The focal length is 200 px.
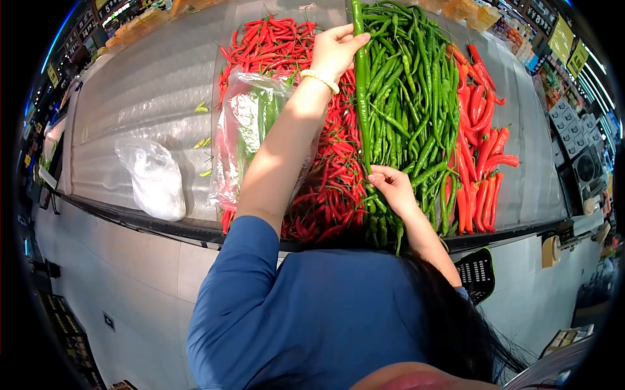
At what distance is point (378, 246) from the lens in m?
0.453

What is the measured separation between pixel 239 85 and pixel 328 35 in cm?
18.1

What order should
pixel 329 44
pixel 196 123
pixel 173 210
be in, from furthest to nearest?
pixel 196 123, pixel 173 210, pixel 329 44

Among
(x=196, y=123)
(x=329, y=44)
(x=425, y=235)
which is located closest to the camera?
(x=329, y=44)

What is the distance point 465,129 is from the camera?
478 mm

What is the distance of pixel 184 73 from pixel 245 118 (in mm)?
423

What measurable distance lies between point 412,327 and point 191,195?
0.629m

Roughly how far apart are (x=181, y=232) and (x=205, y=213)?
142 millimetres

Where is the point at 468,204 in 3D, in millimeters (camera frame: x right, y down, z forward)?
(446, 47, 493)

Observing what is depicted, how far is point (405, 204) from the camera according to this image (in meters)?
0.352

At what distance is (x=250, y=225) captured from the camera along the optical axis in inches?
9.86

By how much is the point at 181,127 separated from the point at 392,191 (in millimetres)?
615

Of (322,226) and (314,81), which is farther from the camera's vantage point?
(322,226)

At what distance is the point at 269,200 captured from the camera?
10.88 inches

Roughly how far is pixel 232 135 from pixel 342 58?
0.246 meters

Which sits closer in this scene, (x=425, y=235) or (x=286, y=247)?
(x=425, y=235)

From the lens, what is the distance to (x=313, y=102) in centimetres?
25.3

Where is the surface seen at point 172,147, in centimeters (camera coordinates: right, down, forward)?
(-47.9, -13.3, 50.2)

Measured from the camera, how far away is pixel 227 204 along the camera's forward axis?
0.388m

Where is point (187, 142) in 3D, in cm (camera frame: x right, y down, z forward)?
(-41.7, -14.4, 50.9)

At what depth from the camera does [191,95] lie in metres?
0.483

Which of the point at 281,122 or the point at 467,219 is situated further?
the point at 467,219

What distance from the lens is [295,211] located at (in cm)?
44.7
